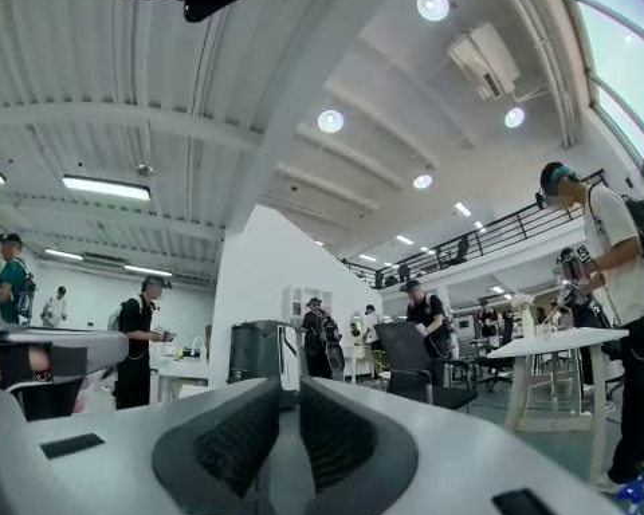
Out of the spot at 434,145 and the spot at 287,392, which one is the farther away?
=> The spot at 434,145.
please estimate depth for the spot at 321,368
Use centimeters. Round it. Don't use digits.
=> Two hundred sixty-five centimetres.
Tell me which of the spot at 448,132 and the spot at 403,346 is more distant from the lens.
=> The spot at 448,132.
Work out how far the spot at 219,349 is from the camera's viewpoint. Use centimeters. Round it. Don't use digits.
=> Two hundred thirteen centimetres.
